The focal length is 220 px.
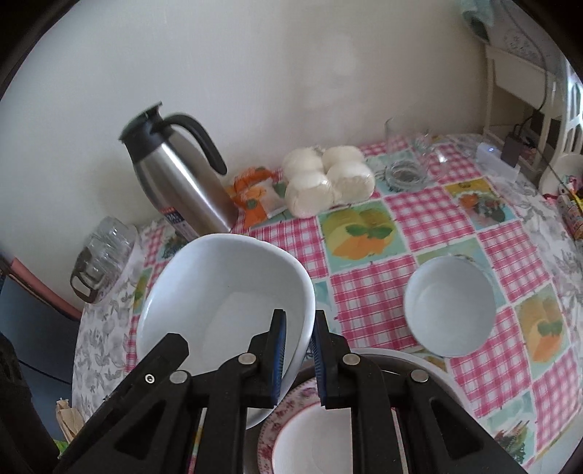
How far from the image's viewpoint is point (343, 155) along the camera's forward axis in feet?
1.113

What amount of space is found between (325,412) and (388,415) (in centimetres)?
17.7

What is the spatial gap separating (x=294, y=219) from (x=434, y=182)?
11.06 inches

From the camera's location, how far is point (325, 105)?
409 mm

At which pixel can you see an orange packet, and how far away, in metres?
(253, 197), 0.385 metres

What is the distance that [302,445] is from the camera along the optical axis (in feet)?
0.558

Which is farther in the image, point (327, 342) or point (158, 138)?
point (158, 138)

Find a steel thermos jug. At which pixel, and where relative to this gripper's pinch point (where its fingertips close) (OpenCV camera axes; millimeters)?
(182,179), offset (-183, -162, 183)

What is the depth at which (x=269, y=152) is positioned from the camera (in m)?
0.490

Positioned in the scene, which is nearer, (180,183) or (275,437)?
(275,437)

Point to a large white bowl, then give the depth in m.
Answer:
(222,299), 0.171 m

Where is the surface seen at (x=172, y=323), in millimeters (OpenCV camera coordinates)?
(-91, 49, 142)

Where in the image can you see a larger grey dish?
(412,365)

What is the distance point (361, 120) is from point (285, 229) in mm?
332

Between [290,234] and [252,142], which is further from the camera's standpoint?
[252,142]

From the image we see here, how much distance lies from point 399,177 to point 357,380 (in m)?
0.375

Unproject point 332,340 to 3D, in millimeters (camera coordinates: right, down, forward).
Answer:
(16, 37, 94)

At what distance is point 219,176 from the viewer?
51.0 centimetres

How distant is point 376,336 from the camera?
24.7cm

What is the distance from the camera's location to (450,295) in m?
0.217

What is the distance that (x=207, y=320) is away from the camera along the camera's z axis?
16.3 cm
